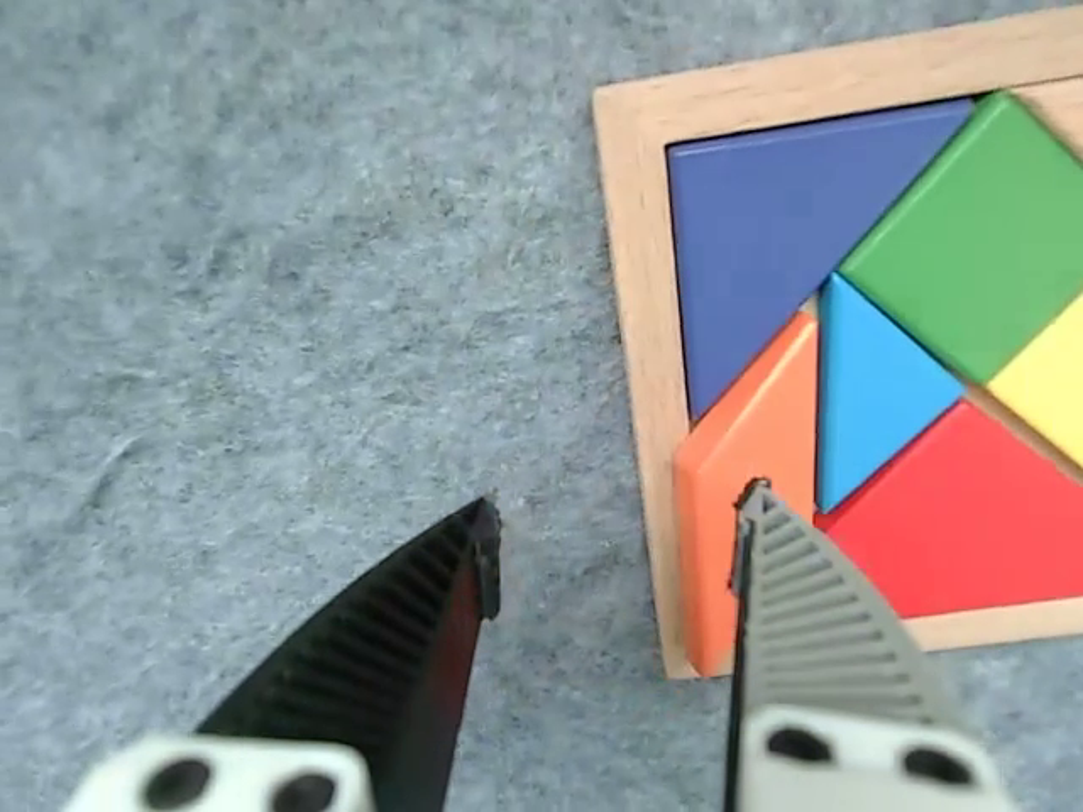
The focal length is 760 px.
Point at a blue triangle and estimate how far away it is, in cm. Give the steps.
Location: (772, 203)
Edge pixels: (699, 143), (836, 264)
Size in the image = √((836 − 699)² + (264 − 143)²) = 183 px
Real size ≈ 3.1 cm
Depth = focal length × real size ÷ size in the image = 760 × 3.1 ÷ 183 = 12.9 cm
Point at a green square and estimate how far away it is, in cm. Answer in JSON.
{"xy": [972, 261], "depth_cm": 12.7}
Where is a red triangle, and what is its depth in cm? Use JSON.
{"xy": [968, 523], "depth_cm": 14.7}
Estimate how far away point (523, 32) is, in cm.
12.1
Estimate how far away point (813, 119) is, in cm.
12.0
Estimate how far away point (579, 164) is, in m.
0.130
